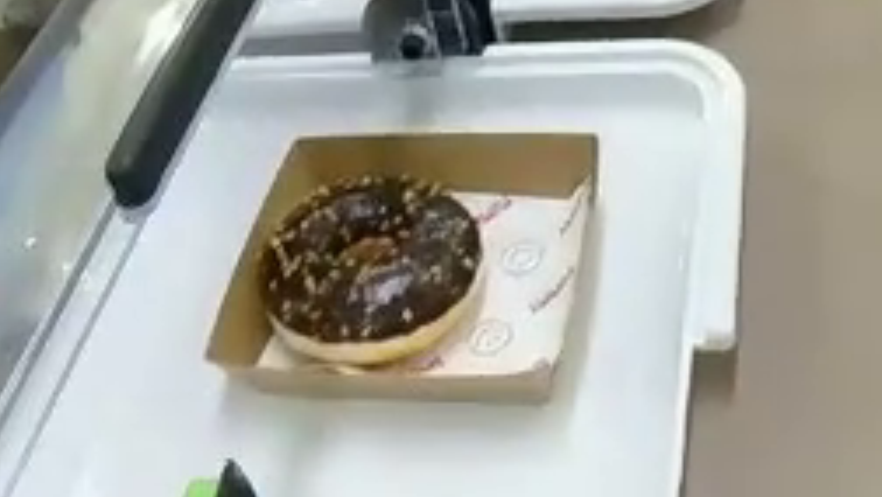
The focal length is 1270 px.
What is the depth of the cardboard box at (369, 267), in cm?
52.5
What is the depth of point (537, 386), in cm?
46.2
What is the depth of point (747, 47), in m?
0.626
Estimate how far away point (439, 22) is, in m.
0.596
